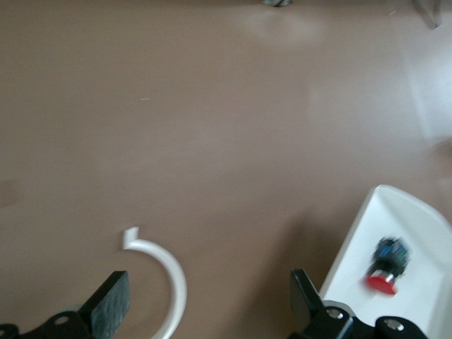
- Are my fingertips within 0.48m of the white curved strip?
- Yes
